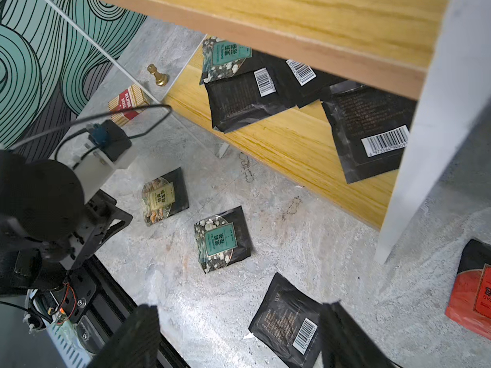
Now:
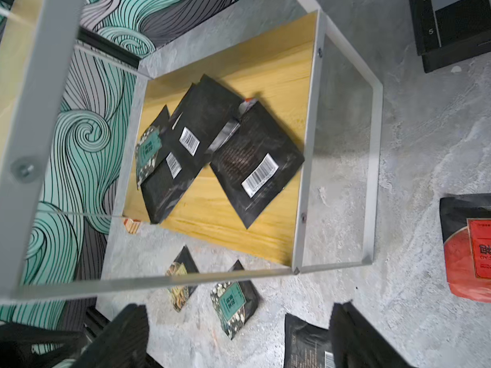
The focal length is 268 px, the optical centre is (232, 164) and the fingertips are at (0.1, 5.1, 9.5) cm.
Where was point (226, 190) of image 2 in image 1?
[336, 137]
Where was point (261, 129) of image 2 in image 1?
[405, 100]
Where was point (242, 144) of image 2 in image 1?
[376, 103]
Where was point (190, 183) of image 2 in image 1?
[281, 111]
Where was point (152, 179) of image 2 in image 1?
[227, 84]
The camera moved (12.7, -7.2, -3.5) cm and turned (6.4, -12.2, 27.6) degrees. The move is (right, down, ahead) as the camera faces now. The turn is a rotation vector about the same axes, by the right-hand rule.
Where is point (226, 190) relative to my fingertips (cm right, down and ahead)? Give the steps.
Same point in image 1: (336, 137)
Lens distortion: small
Without the rotation = (336, 137) rotated by (-6.4, 12.2, -27.6) degrees = (383, 101)
Parallax in x = 383 - 226 = 157 px
Pixels from centre = 383 - 232 = 151 px
Depth = (focal length * move right - pixels from centre * move ahead) / parallax = (268 * 12.7 - 151 * (-3.5)) / 157 = (3403.6 - (-528.5)) / 157 = 3932.1 / 157 = 25.0 cm
Right of the camera ≈ -0.6 cm
Down from the camera ≈ 2.2 cm
From the fingertips = (right, down, depth) - fingertips = (-0.6, 2.2, 25.0) - (0.1, 5.1, 9.5) = (-0.7, -2.9, 15.5) cm
Between the fingers? no
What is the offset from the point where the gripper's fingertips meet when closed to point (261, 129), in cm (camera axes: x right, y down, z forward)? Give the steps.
Same point in image 1: (405, 100)
Lens distortion: small
Without the rotation = (405, 100) rotated by (-6.4, 12.2, -27.6) degrees = (436, 27)
Parallax in x = 436 - 261 = 175 px
Pixels from centre = 436 - 232 = 204 px
Depth = (focal length * move right - pixels from centre * move ahead) / parallax = (268 * 12.7 - 204 * (-3.5)) / 175 = (3403.6 - (-714)) / 175 = 4117.6 / 175 = 23.5 cm
Right of the camera ≈ 2.6 cm
Down from the camera ≈ -2.9 cm
From the fingertips = (right, down, depth) - fingertips = (2.6, -2.9, 23.5) - (0.1, 5.1, 9.5) = (2.5, -8.0, 14.0) cm
Between the fingers? no
